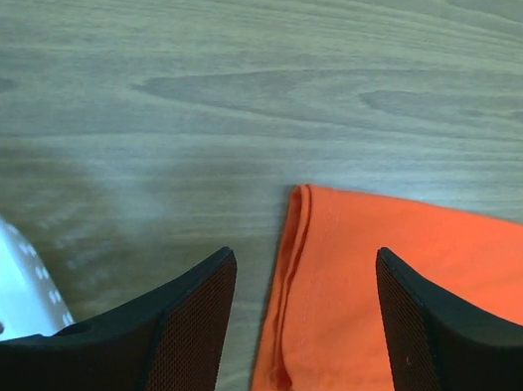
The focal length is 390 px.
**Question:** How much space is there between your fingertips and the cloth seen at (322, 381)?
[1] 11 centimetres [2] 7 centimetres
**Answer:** 1

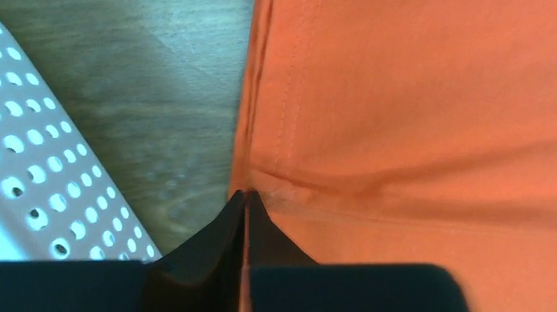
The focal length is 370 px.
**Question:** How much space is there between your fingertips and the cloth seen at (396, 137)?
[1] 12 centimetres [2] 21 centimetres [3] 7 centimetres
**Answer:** 3

